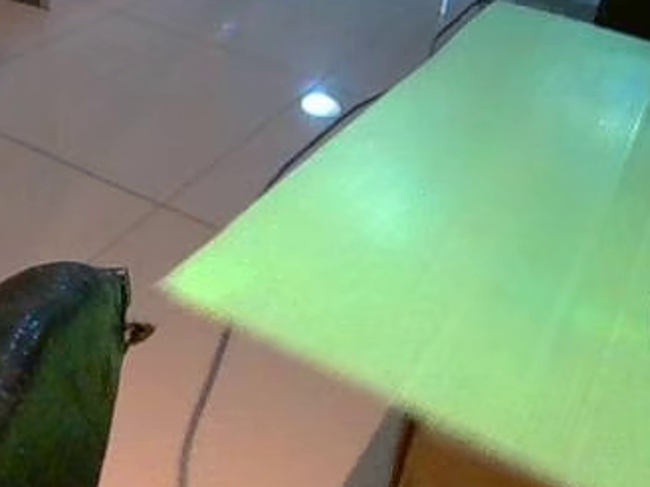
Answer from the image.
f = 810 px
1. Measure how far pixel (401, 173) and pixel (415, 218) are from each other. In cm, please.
The straight-line distance between pixel (401, 173) and pixel (415, 218) is 4.1 centimeters.
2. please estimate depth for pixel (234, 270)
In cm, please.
Pixel (234, 270) appears at a camera distance of 35.7 centimeters.
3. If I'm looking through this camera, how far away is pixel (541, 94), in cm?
Measured from the camera, pixel (541, 94) is 53.4 centimeters away.
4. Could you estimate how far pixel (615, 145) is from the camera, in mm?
Looking through the camera, pixel (615, 145) is about 493 millimeters away.
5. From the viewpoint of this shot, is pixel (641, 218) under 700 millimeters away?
Yes.
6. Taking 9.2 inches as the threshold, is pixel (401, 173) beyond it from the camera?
Yes.
